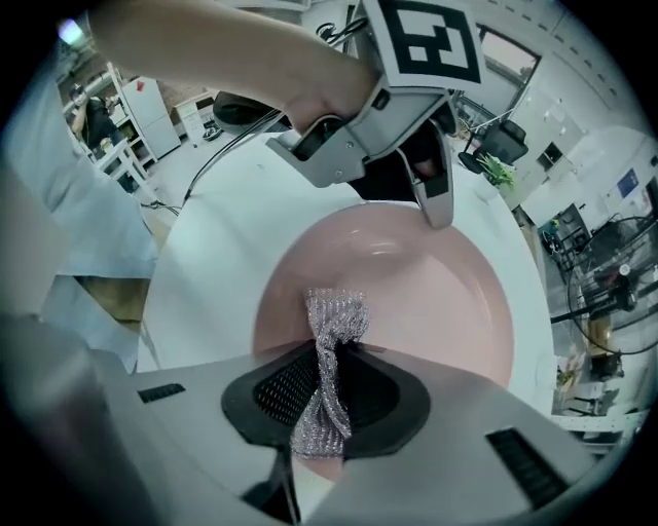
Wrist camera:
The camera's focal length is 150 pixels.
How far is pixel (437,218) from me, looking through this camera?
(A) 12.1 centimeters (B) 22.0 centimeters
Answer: (A) 12.1 centimeters
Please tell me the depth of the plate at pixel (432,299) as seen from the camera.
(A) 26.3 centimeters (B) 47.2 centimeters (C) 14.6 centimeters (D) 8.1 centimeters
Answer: (C) 14.6 centimeters
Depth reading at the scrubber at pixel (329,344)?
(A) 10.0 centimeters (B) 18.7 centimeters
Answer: (A) 10.0 centimeters
